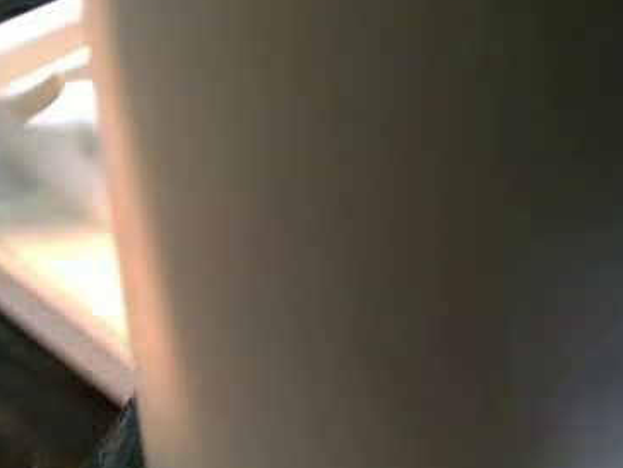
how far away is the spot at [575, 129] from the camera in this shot 41 mm.
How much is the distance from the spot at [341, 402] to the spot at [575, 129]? 25 mm.
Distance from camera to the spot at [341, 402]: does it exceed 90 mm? No.
